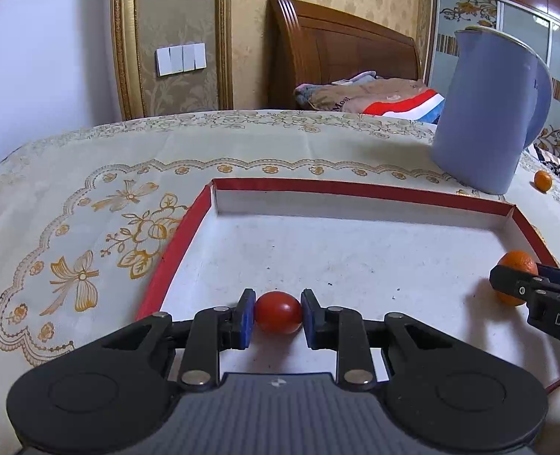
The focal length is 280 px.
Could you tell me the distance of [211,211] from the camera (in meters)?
0.227

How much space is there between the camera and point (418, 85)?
1544mm

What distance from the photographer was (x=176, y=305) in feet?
0.521

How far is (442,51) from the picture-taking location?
2451 millimetres

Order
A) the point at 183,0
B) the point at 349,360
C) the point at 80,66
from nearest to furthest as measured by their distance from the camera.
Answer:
1. the point at 349,360
2. the point at 80,66
3. the point at 183,0

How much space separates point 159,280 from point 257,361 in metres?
0.073

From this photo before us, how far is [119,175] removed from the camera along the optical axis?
0.305m

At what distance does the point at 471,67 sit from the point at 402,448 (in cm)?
41.8

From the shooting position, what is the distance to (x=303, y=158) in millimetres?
346

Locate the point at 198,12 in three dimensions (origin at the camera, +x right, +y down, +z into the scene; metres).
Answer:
(-0.259, -0.689, 0.662)

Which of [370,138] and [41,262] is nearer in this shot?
[41,262]

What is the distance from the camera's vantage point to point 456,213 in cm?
23.5

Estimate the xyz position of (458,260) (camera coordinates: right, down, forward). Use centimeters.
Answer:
(15.7, 2.9, 20.5)

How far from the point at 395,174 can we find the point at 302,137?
151 mm

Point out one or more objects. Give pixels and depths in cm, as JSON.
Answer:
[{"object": "red-edged tray", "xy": [354, 190], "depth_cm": 23.2}, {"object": "small red tomato", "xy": [278, 312], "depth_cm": 13.7}]

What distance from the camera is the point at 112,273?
0.186m

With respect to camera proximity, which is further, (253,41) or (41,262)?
(253,41)

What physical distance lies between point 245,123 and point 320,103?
609mm
